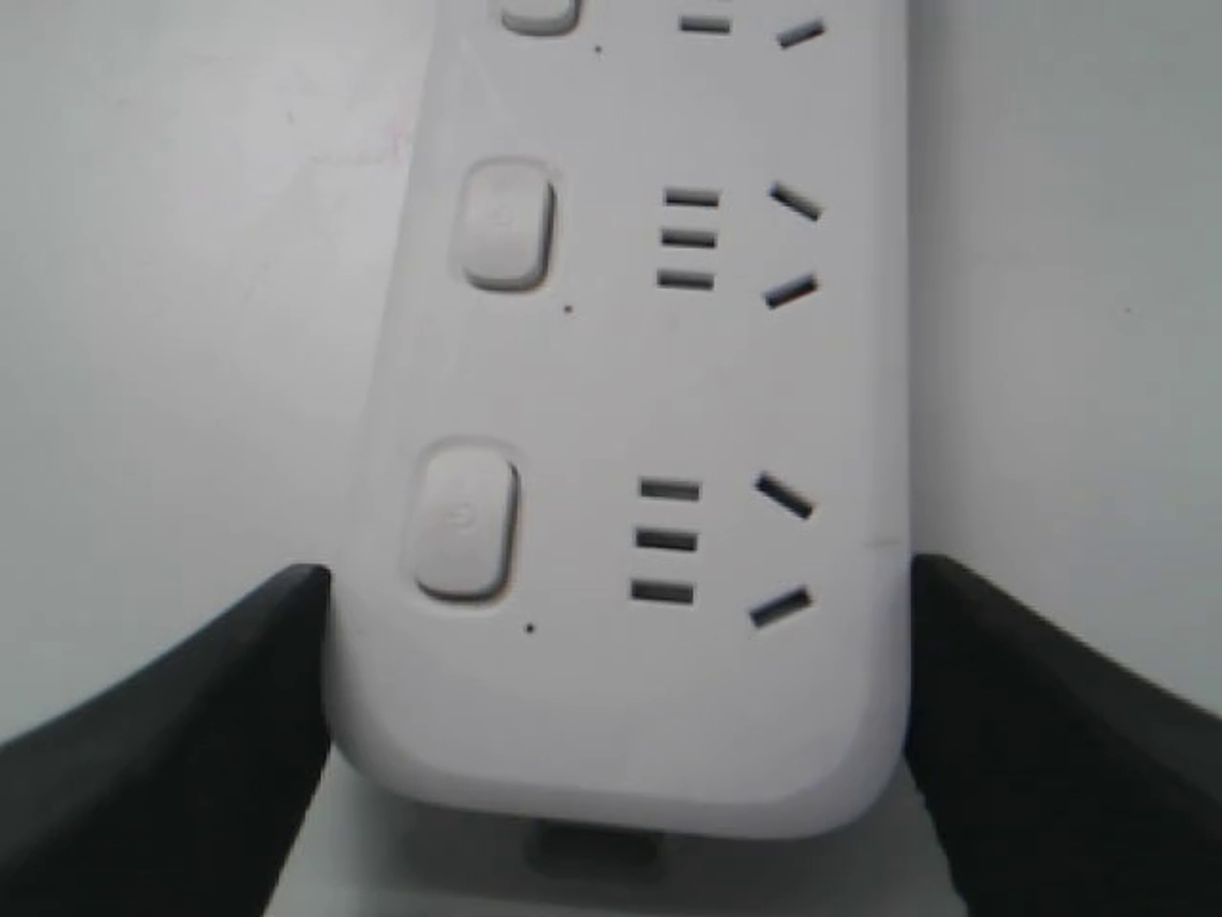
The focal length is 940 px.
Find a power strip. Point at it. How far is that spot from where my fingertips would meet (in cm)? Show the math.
Where the fingertips would meet: pixel (620, 666), depth ≈ 12.0 cm
Power strip: pixel (621, 583), depth ≈ 10.2 cm
Forward = object depth − fingertip depth = 10.2 − 12.0 = -1.8 cm
Right of the fingertips ≈ 0.0 cm
Down from the fingertips ≈ -1.4 cm
Total distance = √(forward² + right² + down²) = √((-1.8)² + 0.0² + (-1.4)²) = 2.3 cm
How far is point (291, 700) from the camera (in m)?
0.106
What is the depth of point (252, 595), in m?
0.106
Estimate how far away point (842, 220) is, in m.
0.116
